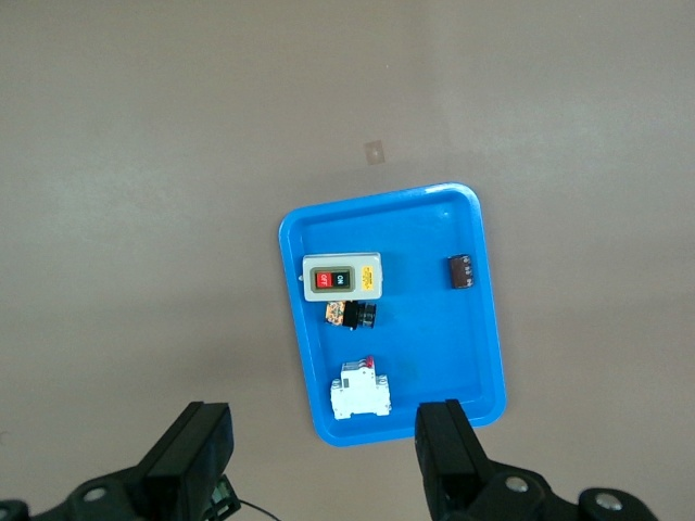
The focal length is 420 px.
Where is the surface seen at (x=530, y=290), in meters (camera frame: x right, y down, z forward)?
(0.247, 0.035, 0.578)

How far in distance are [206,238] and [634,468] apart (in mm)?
694

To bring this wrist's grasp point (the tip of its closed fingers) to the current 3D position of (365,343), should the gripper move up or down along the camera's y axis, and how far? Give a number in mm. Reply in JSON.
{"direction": "down", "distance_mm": 48}

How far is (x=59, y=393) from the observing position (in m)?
0.61

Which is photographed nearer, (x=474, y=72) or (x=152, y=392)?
(x=474, y=72)

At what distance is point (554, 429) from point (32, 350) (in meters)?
0.77

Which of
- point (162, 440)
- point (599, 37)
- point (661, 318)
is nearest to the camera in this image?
point (162, 440)

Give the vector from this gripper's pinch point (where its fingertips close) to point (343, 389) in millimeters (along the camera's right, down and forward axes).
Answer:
(1, 103, 397)

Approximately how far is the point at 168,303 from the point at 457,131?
463 millimetres

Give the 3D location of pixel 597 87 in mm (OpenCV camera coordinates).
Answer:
(321, -232, 543)

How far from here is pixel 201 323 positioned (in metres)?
0.60

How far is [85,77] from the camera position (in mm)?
560

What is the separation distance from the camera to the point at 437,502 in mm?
110

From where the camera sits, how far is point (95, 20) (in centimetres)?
55.1

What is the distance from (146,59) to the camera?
55.5 cm

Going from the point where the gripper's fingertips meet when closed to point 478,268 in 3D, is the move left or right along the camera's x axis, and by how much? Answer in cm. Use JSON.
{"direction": "right", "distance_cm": 17.7}

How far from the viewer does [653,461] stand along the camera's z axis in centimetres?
60.1

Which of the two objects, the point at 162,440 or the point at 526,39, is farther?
the point at 526,39

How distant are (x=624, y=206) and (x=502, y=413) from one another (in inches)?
12.72

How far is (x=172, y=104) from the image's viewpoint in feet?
1.84

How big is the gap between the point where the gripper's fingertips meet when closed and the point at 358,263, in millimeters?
371

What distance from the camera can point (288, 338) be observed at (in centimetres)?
59.6

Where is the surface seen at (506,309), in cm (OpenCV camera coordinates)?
(21.6, 6.2, 58.2)

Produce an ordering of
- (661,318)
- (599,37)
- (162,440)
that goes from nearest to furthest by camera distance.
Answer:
(162,440) < (599,37) < (661,318)

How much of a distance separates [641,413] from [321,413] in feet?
1.49

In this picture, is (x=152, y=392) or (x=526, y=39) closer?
(x=526, y=39)

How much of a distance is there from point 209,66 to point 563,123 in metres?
0.47
